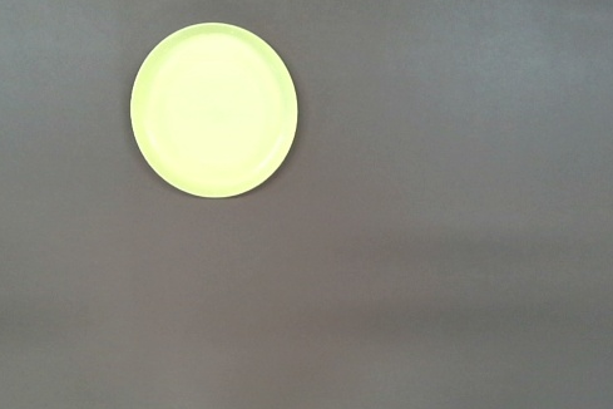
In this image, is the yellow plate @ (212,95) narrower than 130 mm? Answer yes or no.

No

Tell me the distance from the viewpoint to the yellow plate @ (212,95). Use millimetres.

543

